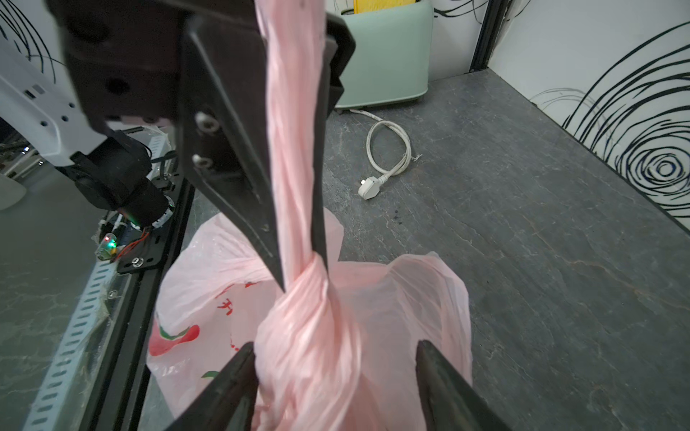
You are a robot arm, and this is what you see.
[INFO] 3D distance between the knot seen at (309, 284) and the twisted handles seen at (290, 150): 37 millimeters.
[INFO] 3D distance between the surface at (581, 298) and the surface at (256, 381): 375 millimeters.
[INFO] 3D distance between the surface at (414, 336) and the surface at (602, 144): 488 millimeters.
[INFO] 3D distance between the surface at (286, 294) and the surface at (345, 219): 315 millimeters.
[INFO] the twisted handles seen at (290, 150) z-depth: 69 millimeters.
